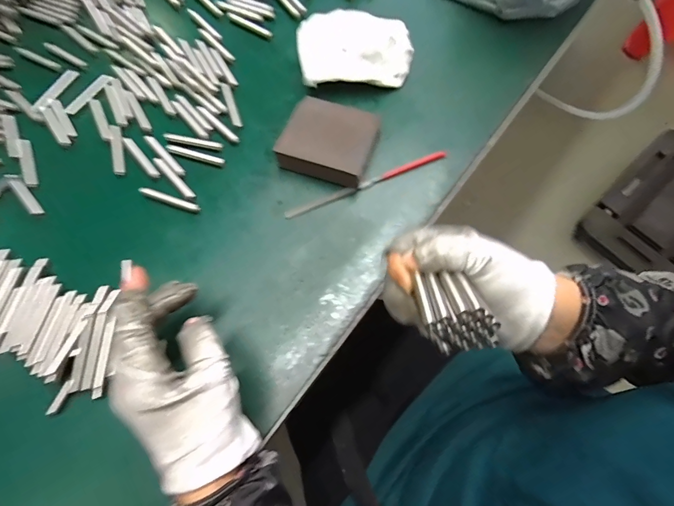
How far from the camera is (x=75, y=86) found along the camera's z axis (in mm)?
385

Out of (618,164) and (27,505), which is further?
(618,164)

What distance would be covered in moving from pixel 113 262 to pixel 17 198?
12.5 cm

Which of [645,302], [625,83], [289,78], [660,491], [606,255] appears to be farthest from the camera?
[606,255]

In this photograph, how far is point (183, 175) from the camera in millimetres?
340

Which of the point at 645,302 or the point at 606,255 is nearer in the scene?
the point at 645,302

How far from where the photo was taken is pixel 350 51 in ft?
1.170

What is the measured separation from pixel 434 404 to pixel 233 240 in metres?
0.304

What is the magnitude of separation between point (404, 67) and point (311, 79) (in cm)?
9.6

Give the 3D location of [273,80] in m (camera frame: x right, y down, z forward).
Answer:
(-0.067, -0.182, 0.374)

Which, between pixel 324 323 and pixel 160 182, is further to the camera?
pixel 160 182

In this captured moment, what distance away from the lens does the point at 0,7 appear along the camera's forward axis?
16.61 inches

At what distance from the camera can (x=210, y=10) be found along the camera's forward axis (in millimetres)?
415

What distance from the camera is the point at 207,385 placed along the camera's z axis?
20.9cm

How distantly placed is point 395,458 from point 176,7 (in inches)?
23.03

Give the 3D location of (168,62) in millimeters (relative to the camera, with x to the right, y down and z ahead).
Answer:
(-182, -206, 384)

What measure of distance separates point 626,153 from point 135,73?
1260mm

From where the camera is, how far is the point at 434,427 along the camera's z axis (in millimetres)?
402

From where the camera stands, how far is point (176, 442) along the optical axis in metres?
0.209

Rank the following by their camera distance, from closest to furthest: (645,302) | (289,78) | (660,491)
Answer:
(660,491), (645,302), (289,78)

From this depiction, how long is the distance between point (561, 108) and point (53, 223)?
2.381 feet

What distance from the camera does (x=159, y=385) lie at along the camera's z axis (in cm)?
20.3

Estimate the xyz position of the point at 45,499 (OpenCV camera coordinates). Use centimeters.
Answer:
(-34.3, 29.0, 41.9)
